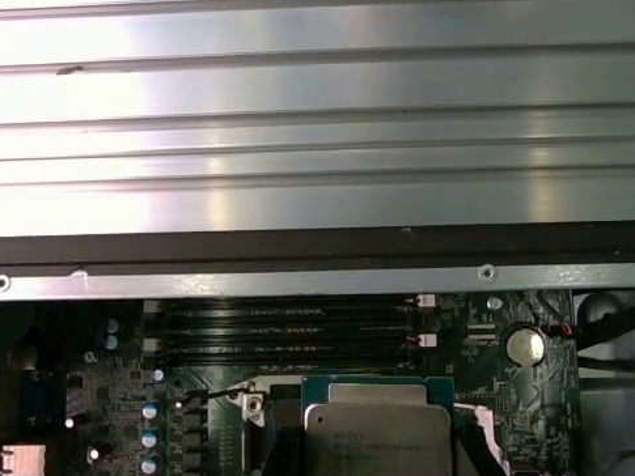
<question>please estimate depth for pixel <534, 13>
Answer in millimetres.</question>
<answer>318mm</answer>
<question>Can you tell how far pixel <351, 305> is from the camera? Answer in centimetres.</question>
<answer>28.9cm</answer>
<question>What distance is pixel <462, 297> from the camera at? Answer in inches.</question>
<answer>11.3in</answer>
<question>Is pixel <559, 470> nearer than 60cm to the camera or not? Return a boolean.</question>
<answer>True</answer>
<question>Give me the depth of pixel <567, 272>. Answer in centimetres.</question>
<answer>14.1cm</answer>
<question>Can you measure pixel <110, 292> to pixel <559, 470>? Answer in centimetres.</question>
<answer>25.2cm</answer>
